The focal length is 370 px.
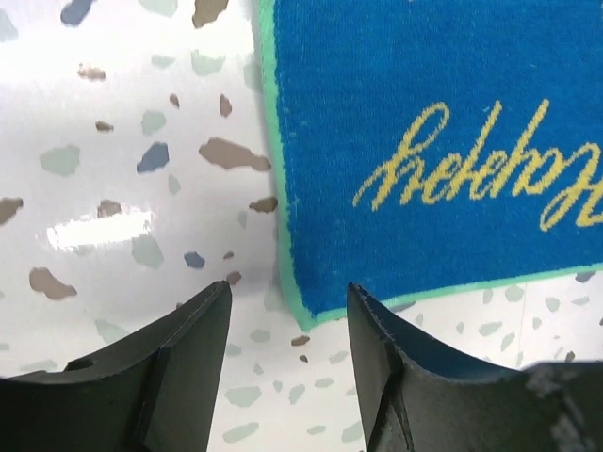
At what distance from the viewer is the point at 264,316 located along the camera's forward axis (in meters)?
0.190

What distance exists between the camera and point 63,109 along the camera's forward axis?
0.457 feet

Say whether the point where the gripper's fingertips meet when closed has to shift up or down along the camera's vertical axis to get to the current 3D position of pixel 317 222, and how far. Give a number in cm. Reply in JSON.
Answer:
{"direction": "up", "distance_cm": 2.7}

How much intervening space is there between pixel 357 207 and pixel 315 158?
0.104 ft

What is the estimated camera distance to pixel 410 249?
0.192 m

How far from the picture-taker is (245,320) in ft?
0.618

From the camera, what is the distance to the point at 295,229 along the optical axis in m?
0.174

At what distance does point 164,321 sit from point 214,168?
0.080m

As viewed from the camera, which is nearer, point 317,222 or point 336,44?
point 336,44

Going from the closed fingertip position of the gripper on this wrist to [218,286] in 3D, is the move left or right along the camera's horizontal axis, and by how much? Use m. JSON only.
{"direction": "left", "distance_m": 0.025}

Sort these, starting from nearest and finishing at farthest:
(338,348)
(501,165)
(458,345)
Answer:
(501,165) < (338,348) < (458,345)

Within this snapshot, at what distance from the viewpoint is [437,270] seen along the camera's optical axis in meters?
0.201

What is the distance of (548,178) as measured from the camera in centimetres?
19.8

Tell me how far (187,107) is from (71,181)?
56mm

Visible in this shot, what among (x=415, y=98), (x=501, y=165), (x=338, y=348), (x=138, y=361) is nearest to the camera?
(x=138, y=361)

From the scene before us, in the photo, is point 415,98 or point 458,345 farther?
point 458,345

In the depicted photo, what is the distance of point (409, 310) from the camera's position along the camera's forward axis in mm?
213

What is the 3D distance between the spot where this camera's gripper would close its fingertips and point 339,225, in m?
0.046

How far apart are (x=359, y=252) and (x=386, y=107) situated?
70mm

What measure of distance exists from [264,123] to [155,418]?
0.398ft

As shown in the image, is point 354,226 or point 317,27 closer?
point 317,27

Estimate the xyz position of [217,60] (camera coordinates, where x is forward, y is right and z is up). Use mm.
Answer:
(147, -36, 68)

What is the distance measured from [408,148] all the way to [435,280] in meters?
0.077

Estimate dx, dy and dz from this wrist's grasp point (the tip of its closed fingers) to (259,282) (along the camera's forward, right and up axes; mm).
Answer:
(35, -16, -2)

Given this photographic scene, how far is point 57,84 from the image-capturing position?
0.447 ft

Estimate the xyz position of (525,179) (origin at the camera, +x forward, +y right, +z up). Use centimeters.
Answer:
(19.5, 11.6, 2.7)

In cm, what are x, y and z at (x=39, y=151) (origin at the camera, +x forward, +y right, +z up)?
(14.2, -10.5, 3.0)
